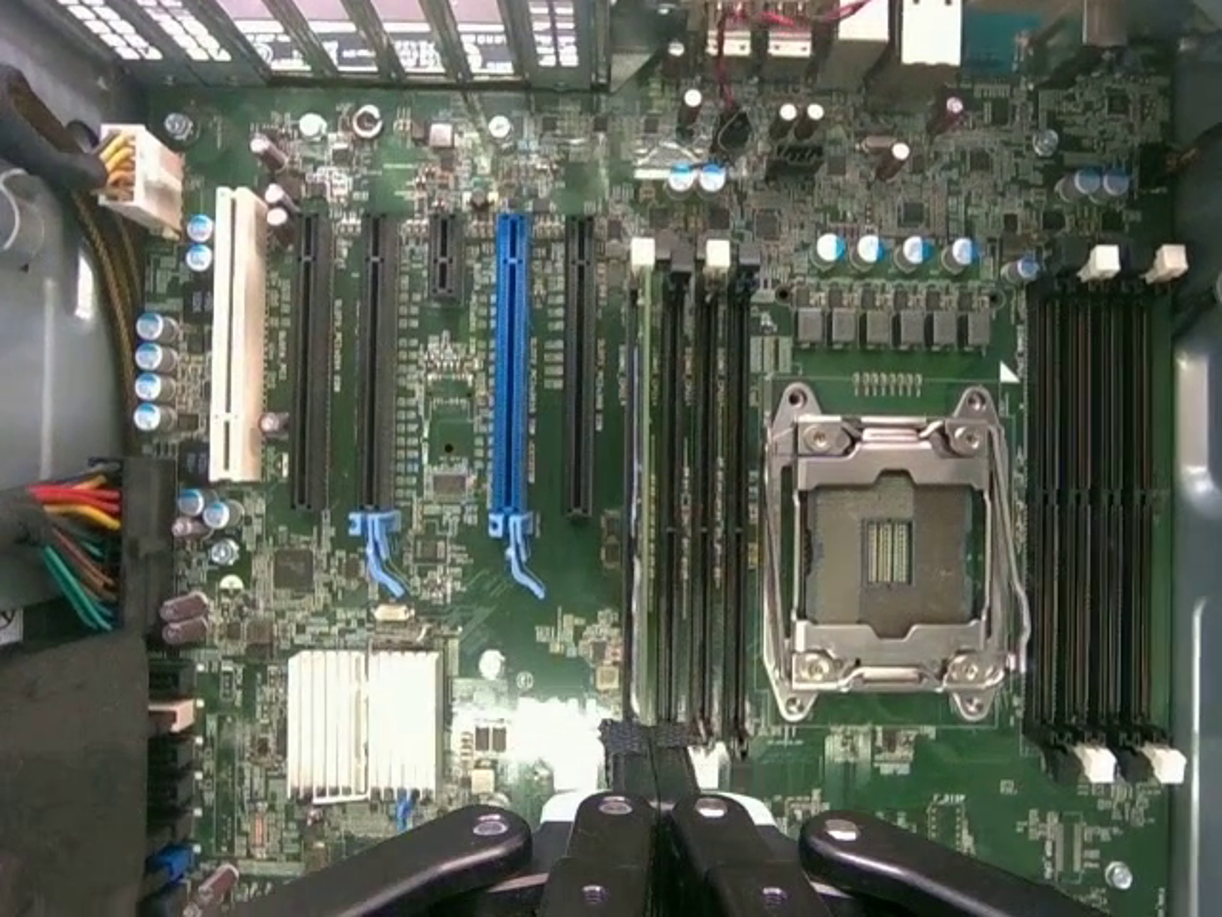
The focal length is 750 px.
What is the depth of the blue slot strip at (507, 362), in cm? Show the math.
True span: about 10.9 cm
Endpoints: (501, 214), (518, 581)
Apparent span = sqrt((518 - 501)^2 + (581 - 214)^2) = 367 px
Depth = focal length * true span / apparent span = 750 * 10.9 / 367 = 22.3 cm
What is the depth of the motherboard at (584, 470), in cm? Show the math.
True span: about 30.9 cm
Endpoints: (179, 466), (1168, 477)
Apparent span = sqrt((1168 - 179)^2 + (477 - 466)^2) = 989 px
Depth = focal length * true span / apparent span = 750 * 30.9 / 989 = 23.4 cm
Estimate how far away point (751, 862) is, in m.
0.085
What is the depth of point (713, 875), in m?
0.083
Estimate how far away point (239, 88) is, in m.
0.235
